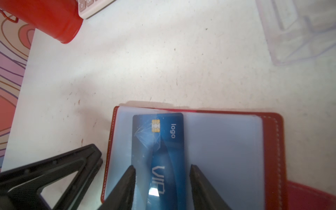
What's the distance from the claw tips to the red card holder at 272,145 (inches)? 3.2 in, roughly.
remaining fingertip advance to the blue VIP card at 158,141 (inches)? 0.8 in along the approach axis.
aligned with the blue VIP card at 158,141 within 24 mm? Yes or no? yes
